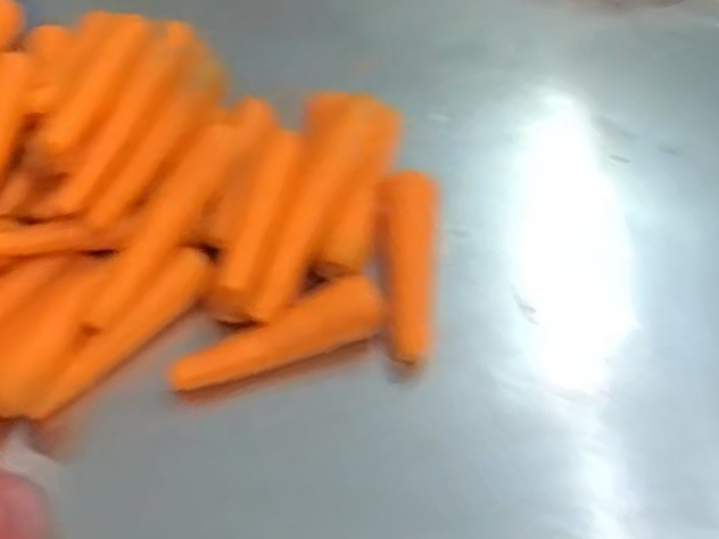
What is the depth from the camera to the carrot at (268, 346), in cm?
64.3
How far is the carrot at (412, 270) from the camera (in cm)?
67.5
